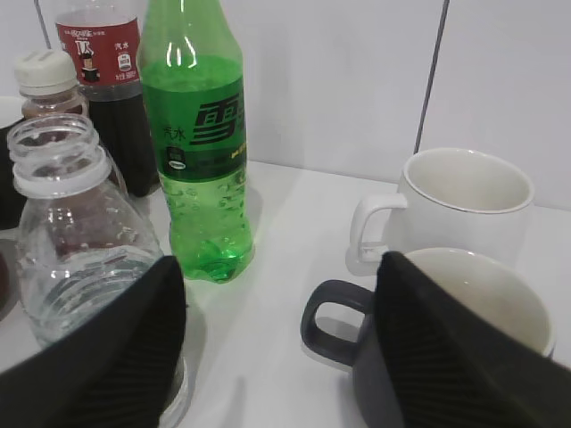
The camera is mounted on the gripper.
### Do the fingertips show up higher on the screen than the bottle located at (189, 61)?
no

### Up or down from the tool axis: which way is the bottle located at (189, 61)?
up

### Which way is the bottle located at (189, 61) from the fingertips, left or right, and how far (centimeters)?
left 4.7 cm

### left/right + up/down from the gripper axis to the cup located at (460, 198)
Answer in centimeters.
right 13.5 cm; down 6.2 cm

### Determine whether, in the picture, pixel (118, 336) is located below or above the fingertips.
below

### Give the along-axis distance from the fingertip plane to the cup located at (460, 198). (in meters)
0.193 m

